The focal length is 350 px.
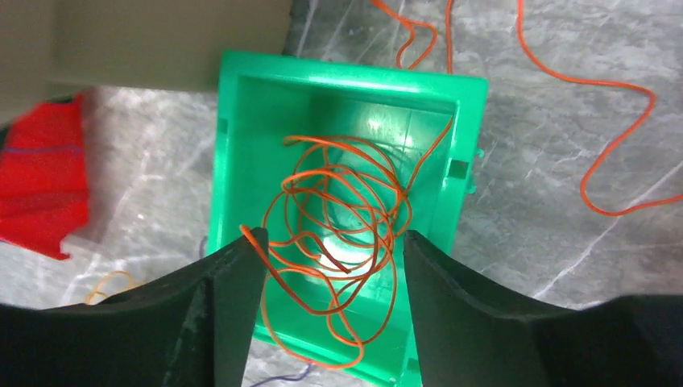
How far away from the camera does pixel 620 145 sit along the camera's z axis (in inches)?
7.18

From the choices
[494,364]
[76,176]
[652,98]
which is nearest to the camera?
[494,364]

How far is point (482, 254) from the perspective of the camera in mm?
215

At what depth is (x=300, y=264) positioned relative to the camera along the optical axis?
0.243 metres

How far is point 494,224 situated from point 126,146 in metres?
0.302

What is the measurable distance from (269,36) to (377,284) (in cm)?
17.2

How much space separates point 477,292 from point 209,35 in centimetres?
15.8

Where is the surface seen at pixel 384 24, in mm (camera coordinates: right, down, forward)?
(23, -102, 213)

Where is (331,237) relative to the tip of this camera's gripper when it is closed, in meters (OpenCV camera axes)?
(-0.006, 0.013, 0.098)

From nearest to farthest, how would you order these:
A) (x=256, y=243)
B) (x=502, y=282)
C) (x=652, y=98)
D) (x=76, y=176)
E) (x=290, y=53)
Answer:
(x=256, y=243) → (x=652, y=98) → (x=502, y=282) → (x=290, y=53) → (x=76, y=176)

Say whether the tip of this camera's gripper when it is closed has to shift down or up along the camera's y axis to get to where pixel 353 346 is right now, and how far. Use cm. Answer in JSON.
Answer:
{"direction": "down", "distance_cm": 7.3}

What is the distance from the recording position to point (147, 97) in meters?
0.286

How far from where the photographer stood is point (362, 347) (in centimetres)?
20.4

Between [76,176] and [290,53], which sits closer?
[290,53]

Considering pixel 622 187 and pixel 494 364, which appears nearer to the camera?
pixel 494 364

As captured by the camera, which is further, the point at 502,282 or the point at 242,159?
the point at 502,282

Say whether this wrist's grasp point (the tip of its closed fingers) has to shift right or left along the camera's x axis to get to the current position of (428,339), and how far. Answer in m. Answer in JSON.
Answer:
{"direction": "right", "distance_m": 0.030}

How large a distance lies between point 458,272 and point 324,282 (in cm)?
17.3

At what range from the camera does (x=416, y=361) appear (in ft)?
0.531

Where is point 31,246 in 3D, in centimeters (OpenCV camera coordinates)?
(-26.1, 4.5, 28.6)

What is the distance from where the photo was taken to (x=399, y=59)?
0.213 meters

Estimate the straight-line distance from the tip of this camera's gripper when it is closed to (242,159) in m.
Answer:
0.067

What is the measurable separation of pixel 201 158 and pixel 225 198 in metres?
0.117

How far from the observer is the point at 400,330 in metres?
0.229

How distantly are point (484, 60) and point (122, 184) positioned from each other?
12.19 inches

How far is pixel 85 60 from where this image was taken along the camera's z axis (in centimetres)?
10.9

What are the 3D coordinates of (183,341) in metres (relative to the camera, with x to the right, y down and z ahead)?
(-0.035, 0.032, 0.074)
